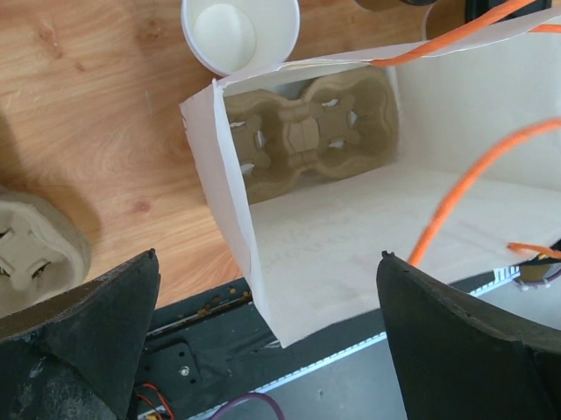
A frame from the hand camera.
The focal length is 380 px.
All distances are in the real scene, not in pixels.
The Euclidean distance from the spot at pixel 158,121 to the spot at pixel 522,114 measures 31.0cm.
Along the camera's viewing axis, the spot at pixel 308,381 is 50.1cm out.
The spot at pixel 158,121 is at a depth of 37.6cm.
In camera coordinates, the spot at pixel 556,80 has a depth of 23.4cm.
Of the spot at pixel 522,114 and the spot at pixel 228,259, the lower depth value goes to the spot at pixel 522,114.
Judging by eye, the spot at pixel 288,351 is 48.0cm from the camera.
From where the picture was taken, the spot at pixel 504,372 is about 6.9cm away.
